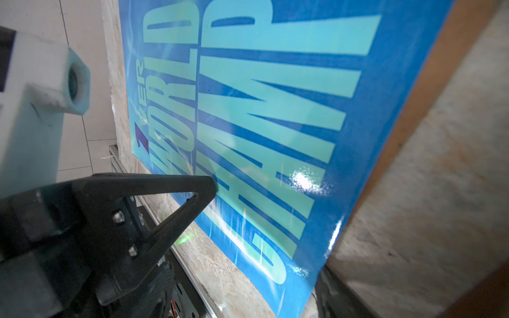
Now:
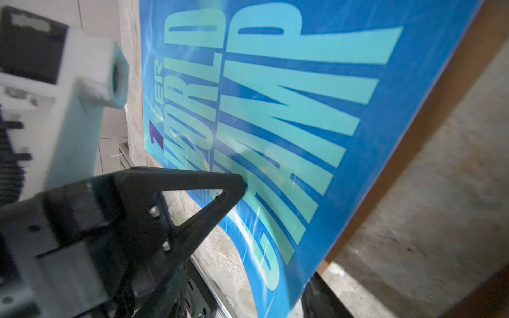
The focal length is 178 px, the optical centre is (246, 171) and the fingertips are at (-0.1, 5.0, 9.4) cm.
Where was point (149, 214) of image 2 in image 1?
[112, 220]
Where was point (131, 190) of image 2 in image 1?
[90, 197]
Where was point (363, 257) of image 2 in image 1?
[344, 262]
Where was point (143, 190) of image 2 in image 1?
[104, 197]
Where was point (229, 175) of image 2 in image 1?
[199, 177]
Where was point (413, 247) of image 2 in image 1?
[394, 251]
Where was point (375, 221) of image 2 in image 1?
[354, 224]
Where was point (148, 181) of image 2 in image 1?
[111, 187]
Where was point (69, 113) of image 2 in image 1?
[20, 121]
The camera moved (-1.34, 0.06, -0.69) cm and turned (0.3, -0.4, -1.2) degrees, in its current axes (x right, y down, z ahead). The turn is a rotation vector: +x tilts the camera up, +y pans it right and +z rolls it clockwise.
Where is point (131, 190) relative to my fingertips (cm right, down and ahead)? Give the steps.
In image 1: (90, 197)
Lens distortion: small
With the camera's turn undone = (90, 197) rotated by (-0.3, 0.4, 1.2) degrees = (92, 195)
Parallax in x = 92 − 131 = -39 px
Pixels from centre = 92 − 246 = -154 px
Depth = (focal length × move right − pixels from centre × move ahead) ÷ parallax = (178 × (-1.34) − (-154) × (-0.69)) ÷ (-39) = (-238.52 − 106.26) ÷ (-39) = -344.78 ÷ (-39) = 8.8 cm
Right of the camera = (x − centre x) × depth ÷ focal length = (131 − 246) × 8.8 ÷ 178 = -5.7 cm
Down from the camera = (y − centre y) × depth ÷ focal length = (190 − 171) × 8.8 ÷ 178 = 0.9 cm
Offset = (right, down, depth) − fingertips = (-5.7, 0.9, 8.8) − (-0.1, 5.0, 9.4) = (-5.6, -4.1, -0.6) cm
Between the fingers? no
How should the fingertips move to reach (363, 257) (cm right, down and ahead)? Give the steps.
In image 1: (344, 262)
Lens distortion: small
With the camera's turn undone = (344, 262) rotated by (-0.3, 0.4, 1.2) degrees = (344, 266)
Parallax in x = 344 − 363 = -19 px
Pixels from centre = 344 − 246 = 98 px
Depth = (focal length × move right − pixels from centre × move ahead) ÷ parallax = (178 × (-1.34) − 98 × (-0.69)) ÷ (-19) = (-238.52 − (-67.62)) ÷ (-19) = -170.9 ÷ (-19) = 9.0 cm
Right of the camera ≈ 6.0 cm
Down from the camera ≈ 4.1 cm
Offset = (right, down, depth) − fingertips = (6.0, 4.1, 9.0) − (-0.1, 5.0, 9.4) = (6.1, -0.9, -0.4) cm
Between the fingers? no
